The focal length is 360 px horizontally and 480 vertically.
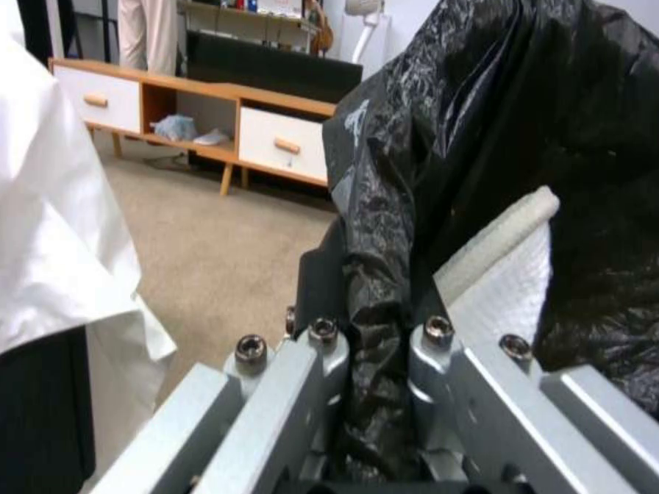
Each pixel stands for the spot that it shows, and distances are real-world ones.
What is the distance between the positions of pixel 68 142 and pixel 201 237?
1.076m

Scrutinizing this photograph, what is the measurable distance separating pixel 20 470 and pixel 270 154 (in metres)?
1.405

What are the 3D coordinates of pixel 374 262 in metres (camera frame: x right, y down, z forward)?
(0.013, 0.003, 0.103)

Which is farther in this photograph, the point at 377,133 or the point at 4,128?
the point at 4,128

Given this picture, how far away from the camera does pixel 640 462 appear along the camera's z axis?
0.063 m

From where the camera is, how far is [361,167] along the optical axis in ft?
0.383

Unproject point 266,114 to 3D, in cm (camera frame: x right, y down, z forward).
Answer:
(-28.3, -44.6, 159.7)

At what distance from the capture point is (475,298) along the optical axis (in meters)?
0.138

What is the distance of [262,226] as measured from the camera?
153.6cm

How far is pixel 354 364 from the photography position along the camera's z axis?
94 mm

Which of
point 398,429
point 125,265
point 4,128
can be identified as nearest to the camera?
point 398,429

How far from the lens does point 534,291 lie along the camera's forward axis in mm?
140

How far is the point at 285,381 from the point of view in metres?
0.077

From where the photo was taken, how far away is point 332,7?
430.7 cm

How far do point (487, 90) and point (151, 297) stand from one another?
1.020 m

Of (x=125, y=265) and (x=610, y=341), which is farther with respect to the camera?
(x=125, y=265)

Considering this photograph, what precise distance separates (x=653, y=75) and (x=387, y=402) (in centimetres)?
17.1

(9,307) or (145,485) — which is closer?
(145,485)

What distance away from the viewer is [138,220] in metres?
1.374

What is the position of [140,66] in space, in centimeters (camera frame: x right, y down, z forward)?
(-123.3, -88.0, 228.7)

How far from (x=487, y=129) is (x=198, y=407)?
14.1cm

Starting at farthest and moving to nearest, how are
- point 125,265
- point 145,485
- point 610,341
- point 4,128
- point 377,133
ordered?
point 125,265 > point 4,128 > point 610,341 > point 377,133 > point 145,485

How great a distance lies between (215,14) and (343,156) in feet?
9.844
